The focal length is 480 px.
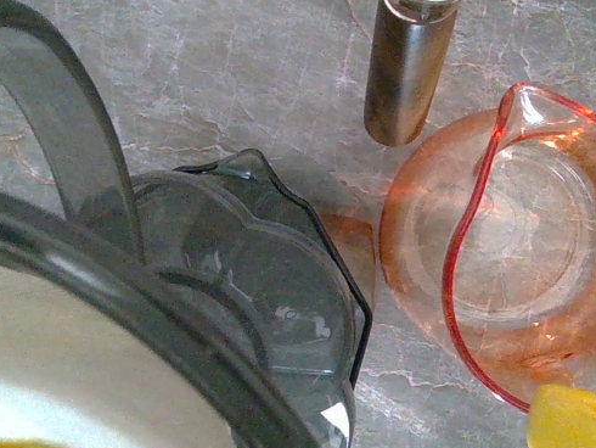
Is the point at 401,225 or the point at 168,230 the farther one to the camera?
the point at 401,225

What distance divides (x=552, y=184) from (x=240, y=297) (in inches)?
5.96

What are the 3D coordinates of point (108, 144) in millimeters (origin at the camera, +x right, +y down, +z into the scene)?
(-31, -13, 81)

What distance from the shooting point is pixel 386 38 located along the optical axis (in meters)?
0.124

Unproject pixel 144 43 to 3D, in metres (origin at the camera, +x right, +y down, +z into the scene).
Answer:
(-0.067, -0.079, 0.213)

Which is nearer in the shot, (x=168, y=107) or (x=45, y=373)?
(x=45, y=373)

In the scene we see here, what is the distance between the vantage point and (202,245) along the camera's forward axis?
110mm

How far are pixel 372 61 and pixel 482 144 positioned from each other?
0.271 ft

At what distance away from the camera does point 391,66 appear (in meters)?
0.131

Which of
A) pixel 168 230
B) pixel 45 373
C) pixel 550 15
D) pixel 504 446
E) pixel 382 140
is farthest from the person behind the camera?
pixel 504 446

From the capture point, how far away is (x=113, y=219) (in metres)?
0.086

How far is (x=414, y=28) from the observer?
0.116m

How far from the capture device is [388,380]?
21.7 cm

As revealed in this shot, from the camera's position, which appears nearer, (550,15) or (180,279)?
(180,279)

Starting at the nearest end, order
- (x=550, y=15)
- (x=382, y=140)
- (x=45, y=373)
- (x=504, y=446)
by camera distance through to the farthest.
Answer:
(x=45, y=373) → (x=382, y=140) → (x=550, y=15) → (x=504, y=446)

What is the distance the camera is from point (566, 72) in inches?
7.41

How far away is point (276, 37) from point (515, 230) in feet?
0.433

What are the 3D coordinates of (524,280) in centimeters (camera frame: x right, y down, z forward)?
(10.0, 2.5, 20.2)

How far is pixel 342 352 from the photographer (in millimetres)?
113

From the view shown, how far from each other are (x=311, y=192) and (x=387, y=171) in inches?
1.35

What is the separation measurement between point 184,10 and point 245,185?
12.8 centimetres

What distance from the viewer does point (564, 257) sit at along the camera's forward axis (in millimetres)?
198
